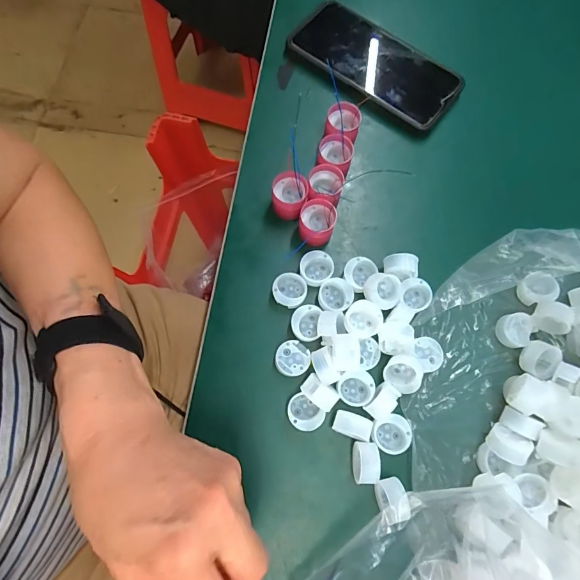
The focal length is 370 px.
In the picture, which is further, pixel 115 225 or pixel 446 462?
pixel 115 225

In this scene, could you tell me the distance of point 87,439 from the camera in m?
0.20

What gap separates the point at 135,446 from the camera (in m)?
0.20

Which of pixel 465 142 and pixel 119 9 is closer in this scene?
pixel 465 142

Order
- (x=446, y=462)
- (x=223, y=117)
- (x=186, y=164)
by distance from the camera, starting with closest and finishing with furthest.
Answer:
(x=446, y=462), (x=186, y=164), (x=223, y=117)

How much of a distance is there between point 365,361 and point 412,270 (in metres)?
0.08

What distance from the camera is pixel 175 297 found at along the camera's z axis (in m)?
0.48

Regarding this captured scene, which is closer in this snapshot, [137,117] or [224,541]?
[224,541]

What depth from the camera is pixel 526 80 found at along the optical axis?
2.196ft

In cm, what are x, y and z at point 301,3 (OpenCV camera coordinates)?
(1.2, -31.2, 40.8)

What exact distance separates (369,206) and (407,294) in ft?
0.29

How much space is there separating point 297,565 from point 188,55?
1479 mm

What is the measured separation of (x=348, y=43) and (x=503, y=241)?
24.2cm

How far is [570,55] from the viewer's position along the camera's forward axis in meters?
0.64

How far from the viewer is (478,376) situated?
29.3 cm

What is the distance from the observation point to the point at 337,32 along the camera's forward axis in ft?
1.21

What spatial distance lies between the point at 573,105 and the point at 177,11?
791mm

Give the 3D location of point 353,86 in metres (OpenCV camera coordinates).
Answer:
(0.059, -0.190, 0.350)

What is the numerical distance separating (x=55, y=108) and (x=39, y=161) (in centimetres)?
120.0

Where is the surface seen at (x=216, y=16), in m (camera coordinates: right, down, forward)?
(-0.154, -0.575, 0.787)

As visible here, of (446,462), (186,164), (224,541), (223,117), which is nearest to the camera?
(224,541)

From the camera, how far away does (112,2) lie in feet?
4.24

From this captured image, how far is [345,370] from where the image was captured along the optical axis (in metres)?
0.27
